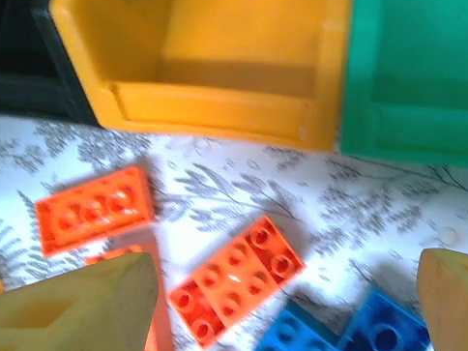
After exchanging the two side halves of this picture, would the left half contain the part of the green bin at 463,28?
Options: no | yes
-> yes
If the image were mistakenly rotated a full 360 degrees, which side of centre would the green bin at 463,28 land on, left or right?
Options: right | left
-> right
